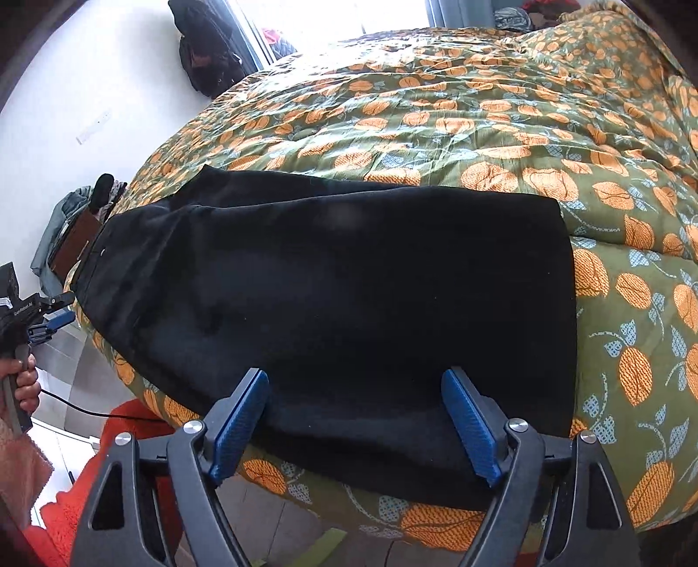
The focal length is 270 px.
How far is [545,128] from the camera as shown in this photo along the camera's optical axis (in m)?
0.197

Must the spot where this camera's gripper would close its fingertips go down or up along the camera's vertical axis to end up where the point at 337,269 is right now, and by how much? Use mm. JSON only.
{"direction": "up", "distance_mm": 53}

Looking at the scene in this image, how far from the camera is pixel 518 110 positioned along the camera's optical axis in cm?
22.7

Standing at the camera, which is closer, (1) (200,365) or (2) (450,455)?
(2) (450,455)

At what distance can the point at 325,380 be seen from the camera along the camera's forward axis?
12.0 centimetres

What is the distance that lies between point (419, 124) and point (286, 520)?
790 mm

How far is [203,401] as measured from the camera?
0.435 feet

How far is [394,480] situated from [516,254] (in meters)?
0.120

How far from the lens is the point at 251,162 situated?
296 millimetres

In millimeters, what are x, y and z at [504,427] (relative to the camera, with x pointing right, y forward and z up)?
(48, 68, -40)

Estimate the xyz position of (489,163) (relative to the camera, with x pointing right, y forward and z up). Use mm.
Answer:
(107, 171, 106)

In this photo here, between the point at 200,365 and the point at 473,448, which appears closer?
the point at 473,448

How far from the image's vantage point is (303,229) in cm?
16.4

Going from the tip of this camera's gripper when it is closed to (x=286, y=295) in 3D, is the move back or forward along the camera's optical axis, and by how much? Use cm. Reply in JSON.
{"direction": "forward", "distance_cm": 2.2}

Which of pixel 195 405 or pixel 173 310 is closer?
pixel 195 405

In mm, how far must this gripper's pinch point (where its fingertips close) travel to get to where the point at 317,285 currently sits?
52

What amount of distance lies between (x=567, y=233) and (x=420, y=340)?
0.108 meters

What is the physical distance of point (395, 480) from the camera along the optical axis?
0.293 ft

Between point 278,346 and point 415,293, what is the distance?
0.074 meters

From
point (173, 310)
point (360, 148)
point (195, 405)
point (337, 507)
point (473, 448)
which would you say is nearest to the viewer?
point (473, 448)

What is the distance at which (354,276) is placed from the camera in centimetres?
14.2

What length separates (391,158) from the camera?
20.2 cm

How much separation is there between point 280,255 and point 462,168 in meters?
0.146

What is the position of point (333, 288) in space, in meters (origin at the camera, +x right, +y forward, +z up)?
(-0.010, 0.143, 0.006)

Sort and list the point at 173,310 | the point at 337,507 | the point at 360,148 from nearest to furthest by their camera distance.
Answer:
the point at 337,507, the point at 173,310, the point at 360,148

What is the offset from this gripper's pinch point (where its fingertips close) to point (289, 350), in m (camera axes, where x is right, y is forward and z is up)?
(-0.033, 0.002, 0.011)

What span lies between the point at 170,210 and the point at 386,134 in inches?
11.11
